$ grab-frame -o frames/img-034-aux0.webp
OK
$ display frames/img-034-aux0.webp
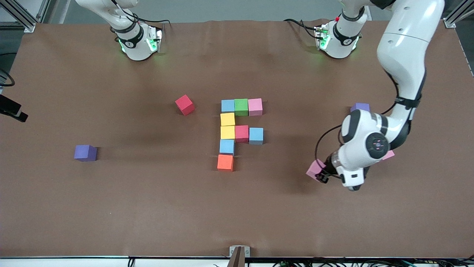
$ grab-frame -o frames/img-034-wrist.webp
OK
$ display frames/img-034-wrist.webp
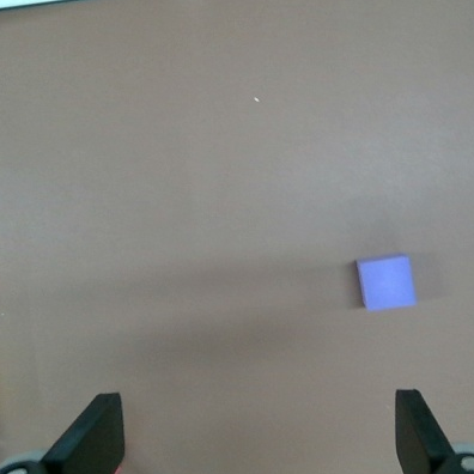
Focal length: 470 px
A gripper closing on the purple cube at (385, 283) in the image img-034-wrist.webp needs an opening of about 6.8 centimeters.
